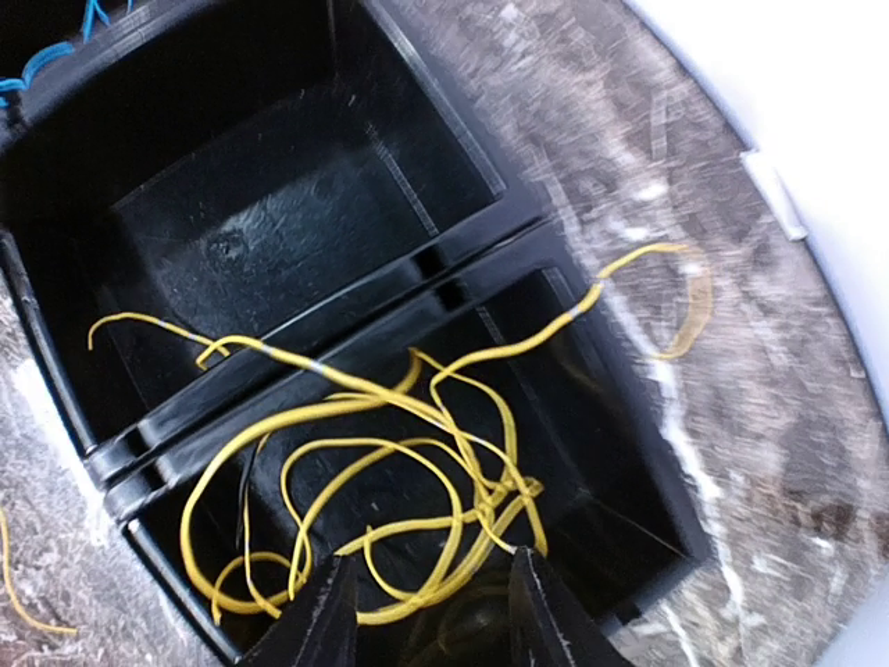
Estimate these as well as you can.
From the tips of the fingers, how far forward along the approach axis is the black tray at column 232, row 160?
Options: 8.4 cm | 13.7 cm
13.7 cm
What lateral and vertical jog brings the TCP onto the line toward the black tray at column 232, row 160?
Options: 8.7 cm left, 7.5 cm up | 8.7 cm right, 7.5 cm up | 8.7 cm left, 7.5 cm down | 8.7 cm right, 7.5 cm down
8.7 cm left, 7.5 cm up
